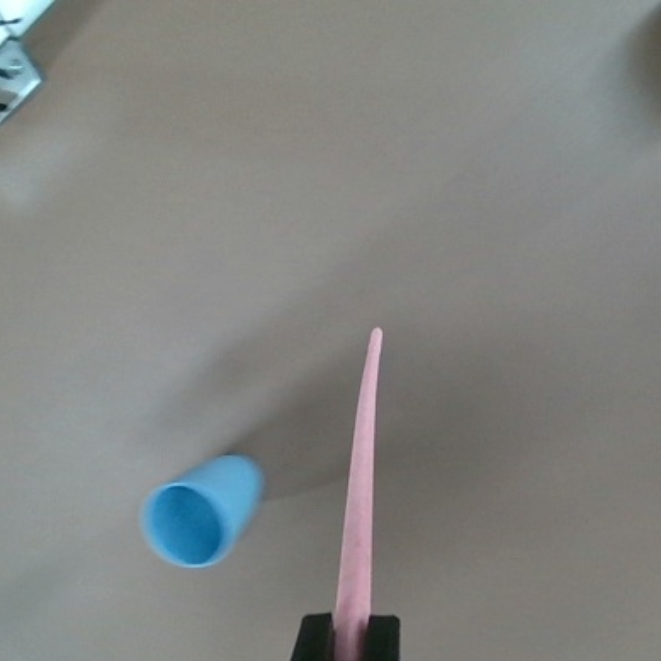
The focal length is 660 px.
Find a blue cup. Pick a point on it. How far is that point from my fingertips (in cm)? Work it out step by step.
Where the fingertips would meet: at (350, 649), depth: about 16.4 cm
Blue cup: at (194, 519), depth: about 61.6 cm
Ahead = object depth - fingertip depth = 61.6 - 16.4 = 45.2 cm
Right of the fingertips: about -17.5 cm
Down from the fingertips: about 4.2 cm
Total distance = sqrt(ahead^2 + right^2 + down^2) = sqrt(45.2^2 + (-17.5)^2 + 4.2^2) = 48.7 cm
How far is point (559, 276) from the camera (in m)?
0.541
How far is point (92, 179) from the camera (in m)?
0.589
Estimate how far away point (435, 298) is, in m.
0.565
